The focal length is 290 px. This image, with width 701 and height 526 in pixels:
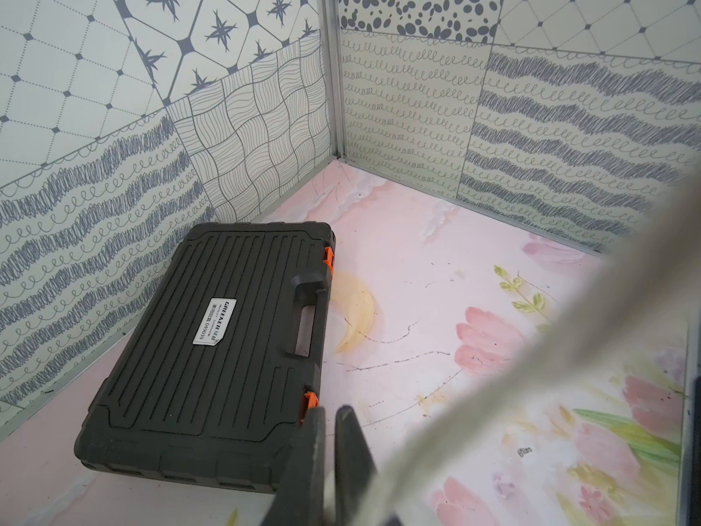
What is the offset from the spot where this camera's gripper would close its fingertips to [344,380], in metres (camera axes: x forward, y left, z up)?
(0.335, 0.004, -0.110)

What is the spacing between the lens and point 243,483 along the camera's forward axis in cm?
30.9

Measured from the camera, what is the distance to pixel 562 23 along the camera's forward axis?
0.437m

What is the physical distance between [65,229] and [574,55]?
77.2 cm

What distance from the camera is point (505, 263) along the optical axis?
547mm

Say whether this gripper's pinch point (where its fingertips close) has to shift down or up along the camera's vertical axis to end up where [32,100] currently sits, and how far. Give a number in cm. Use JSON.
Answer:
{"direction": "up", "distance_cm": 22.6}

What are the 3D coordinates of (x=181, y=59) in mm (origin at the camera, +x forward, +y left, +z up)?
(425, 258, 289)

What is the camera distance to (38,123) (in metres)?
0.324

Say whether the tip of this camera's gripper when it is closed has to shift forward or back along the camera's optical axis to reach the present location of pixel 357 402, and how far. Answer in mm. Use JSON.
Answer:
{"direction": "forward", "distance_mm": 316}

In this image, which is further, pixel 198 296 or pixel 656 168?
pixel 656 168

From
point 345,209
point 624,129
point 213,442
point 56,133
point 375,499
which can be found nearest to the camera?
point 375,499

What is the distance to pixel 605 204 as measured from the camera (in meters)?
0.558

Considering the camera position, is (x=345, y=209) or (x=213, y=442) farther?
(x=345, y=209)

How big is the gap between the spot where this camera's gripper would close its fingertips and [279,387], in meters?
0.280

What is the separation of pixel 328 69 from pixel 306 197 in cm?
28.3

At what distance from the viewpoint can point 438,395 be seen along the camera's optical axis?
415mm

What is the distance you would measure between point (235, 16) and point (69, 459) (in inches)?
26.18

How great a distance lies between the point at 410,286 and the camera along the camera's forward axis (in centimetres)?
52.5

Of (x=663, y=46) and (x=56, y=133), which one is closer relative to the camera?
(x=56, y=133)

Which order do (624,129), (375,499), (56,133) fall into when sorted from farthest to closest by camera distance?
1. (624,129)
2. (56,133)
3. (375,499)

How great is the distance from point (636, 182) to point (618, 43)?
0.207 m

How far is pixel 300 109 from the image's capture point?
2.185 ft

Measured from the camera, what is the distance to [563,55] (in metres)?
0.457

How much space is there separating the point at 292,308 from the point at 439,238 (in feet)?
1.073

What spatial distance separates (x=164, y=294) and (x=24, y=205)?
0.194 m

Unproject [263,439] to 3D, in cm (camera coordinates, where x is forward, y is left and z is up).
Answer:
(31.6, 9.5, -17.8)

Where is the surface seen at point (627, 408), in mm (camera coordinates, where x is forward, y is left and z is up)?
(399, -345, -170)
